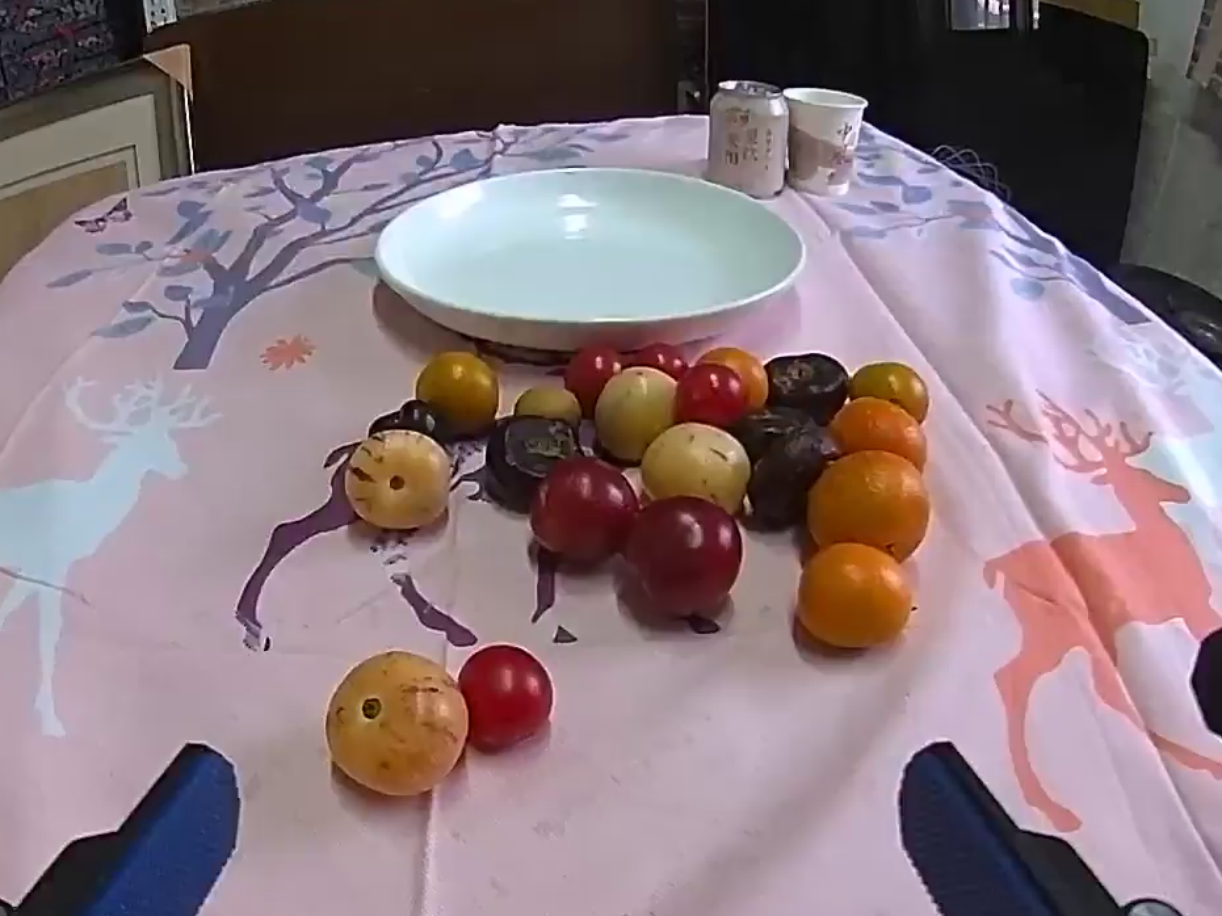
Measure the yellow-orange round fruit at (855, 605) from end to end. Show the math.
Actual span ≈ 3.6 cm
Opposite edges: (855, 542), (855, 648)
Apparent span = 648 - 542 = 106 px
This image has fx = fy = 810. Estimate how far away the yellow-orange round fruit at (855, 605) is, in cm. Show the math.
Depth = focal length × actual span / apparent span = 810 × 3.6 / 106 = 27.5 cm
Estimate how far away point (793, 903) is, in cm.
19.9
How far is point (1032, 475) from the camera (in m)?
0.334
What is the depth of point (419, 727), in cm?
21.5
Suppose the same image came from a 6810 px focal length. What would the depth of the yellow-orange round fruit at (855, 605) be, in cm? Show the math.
Depth = focal length × actual span / apparent span = 6810 × 3.6 / 106 = 231.3 cm
